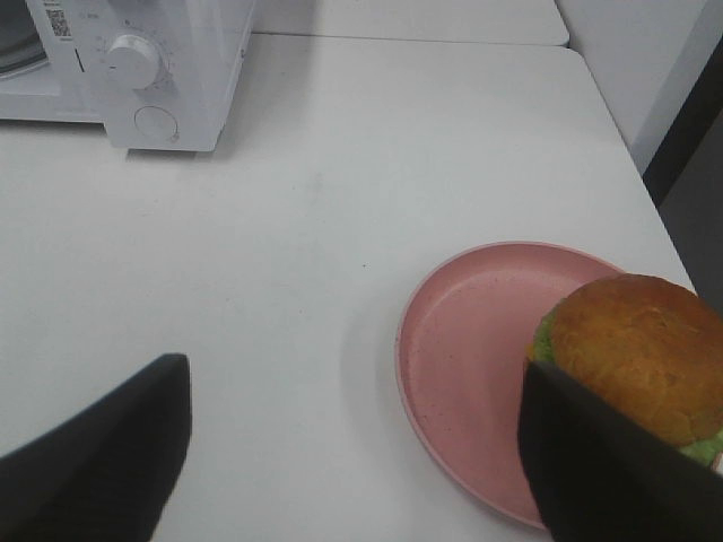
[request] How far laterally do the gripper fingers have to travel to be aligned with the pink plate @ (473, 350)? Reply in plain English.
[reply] 8.4 cm to the right to line up with the pink plate @ (473, 350).
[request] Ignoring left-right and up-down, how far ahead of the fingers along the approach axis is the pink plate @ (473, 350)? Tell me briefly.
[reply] Around 24.6 cm to go.
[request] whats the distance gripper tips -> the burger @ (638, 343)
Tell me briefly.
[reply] Around 23.3 cm to the burger @ (638, 343).
